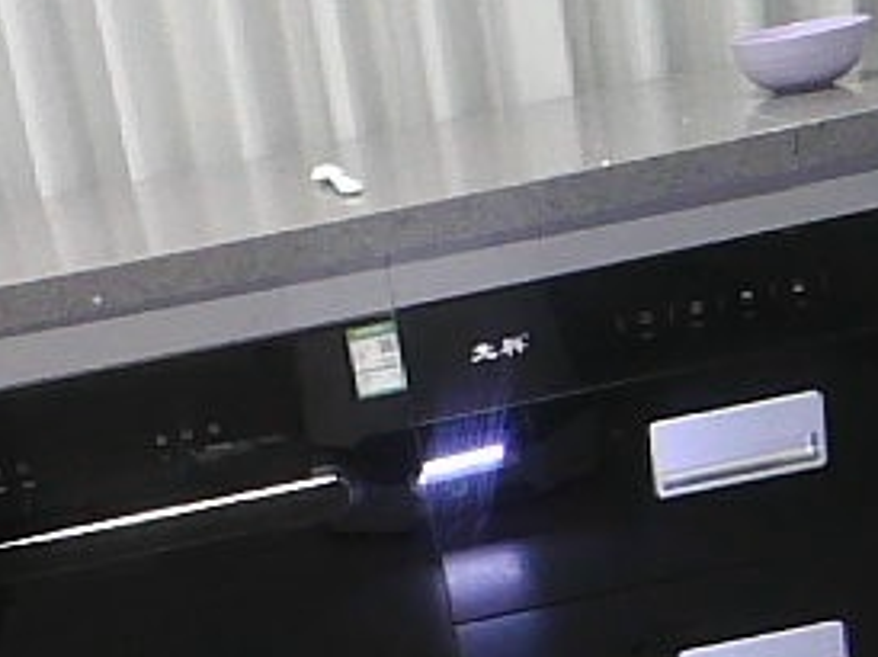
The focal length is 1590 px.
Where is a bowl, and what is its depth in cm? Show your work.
Pixel: (825, 62)
Edges: (737, 66), (860, 46)
Apparent size = sqrt((860 - 737)^2 + (66 - 46)^2) = 125 px
Real size: about 11.9 cm
Distance = focal length * real size / apparent size = 1590 * 11.9 / 125 = 151.4 cm
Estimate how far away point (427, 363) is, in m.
1.429
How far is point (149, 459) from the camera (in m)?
1.426
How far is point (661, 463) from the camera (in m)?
1.490
